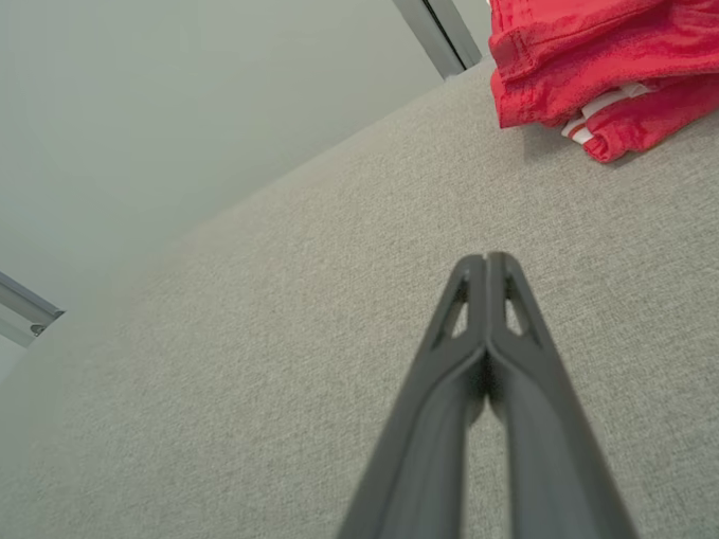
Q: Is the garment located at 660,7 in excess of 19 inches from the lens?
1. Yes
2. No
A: 2. No
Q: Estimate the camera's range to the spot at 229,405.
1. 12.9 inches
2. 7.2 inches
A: 1. 12.9 inches
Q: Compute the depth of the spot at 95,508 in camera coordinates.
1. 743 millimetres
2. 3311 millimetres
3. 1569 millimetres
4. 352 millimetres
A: 4. 352 millimetres
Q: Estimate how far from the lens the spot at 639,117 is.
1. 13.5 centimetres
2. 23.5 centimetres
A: 2. 23.5 centimetres
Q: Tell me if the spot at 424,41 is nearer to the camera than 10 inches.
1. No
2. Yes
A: 1. No
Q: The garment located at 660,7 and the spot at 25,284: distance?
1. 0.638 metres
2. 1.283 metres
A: 2. 1.283 metres
